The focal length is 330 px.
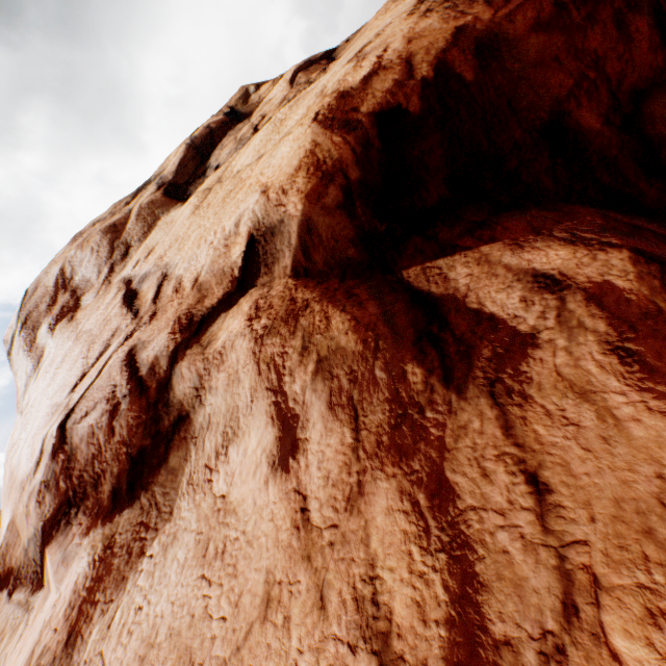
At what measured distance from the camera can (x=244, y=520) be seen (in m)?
2.48

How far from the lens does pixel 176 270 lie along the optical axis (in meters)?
4.86

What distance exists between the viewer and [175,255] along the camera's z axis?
5168 mm

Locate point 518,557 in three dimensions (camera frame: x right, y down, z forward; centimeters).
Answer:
(86, 104, 154)

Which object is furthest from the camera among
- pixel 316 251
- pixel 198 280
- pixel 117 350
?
pixel 117 350

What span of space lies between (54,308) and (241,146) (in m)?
6.18

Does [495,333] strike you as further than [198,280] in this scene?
No

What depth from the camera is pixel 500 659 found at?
1.34 meters

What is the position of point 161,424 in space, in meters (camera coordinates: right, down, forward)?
(-1.75, 0.93, 3.40)

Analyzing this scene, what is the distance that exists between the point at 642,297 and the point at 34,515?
19.7 ft

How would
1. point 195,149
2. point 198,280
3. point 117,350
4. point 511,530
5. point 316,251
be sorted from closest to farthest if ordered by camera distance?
point 511,530 → point 316,251 → point 198,280 → point 117,350 → point 195,149

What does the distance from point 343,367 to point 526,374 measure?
1.22 meters

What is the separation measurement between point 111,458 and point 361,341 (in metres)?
2.95

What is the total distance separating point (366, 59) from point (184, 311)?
3699mm

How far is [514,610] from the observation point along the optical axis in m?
1.42

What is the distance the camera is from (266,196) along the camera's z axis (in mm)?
3660

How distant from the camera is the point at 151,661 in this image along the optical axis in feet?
6.99

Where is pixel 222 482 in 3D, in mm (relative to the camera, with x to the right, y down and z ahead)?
(-931, 1254, 2797)

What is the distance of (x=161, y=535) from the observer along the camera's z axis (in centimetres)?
298

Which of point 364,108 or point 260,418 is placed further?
point 364,108

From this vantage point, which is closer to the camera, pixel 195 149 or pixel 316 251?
pixel 316 251

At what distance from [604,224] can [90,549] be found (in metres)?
5.34

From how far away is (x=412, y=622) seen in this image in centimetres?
154
